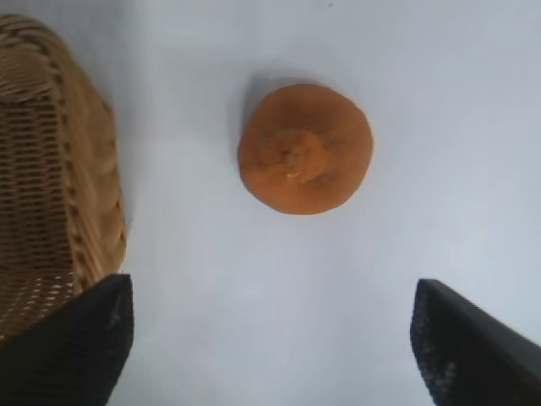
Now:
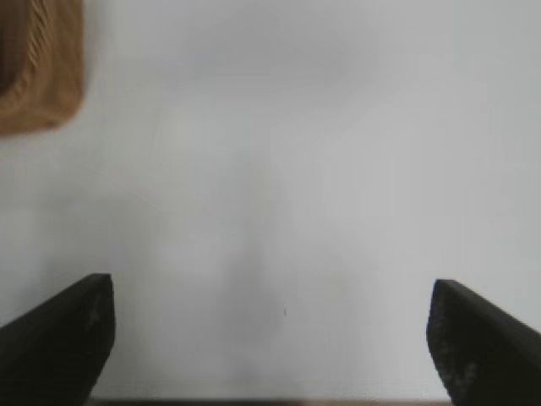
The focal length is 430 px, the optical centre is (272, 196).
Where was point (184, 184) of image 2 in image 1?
[261, 381]
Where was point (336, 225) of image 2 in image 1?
out of view
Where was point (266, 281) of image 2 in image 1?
out of view
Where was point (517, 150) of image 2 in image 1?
out of view
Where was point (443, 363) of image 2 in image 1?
on the gripper
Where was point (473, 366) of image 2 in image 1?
on the gripper
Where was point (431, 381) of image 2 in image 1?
out of view
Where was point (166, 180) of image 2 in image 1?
[243, 375]
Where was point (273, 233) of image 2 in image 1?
out of view
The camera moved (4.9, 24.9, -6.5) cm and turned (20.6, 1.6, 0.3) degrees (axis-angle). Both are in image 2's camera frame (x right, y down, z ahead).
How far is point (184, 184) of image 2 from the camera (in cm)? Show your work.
Same point in image 1: (261, 381)
Lens distortion: small
Corrected for the turn = (261, 381) rotated by (-20.6, -1.6, -0.3) degrees = (246, 610)
Parallax in y = 610 - 184 = 426 px
Pixels from centre = 610 - 196 = 414 px
Depth = (focal length * move down - pixels from centre * move ahead) / parallax = (430 * 24.9 - 414 * (-6.5)) / 426 = (10707 - (-2691)) / 426 = 13398 / 426 = 31.5 cm
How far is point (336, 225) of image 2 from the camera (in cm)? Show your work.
Same point in image 1: out of view, so can't triangulate
Estimated depth ~ 29.6 cm
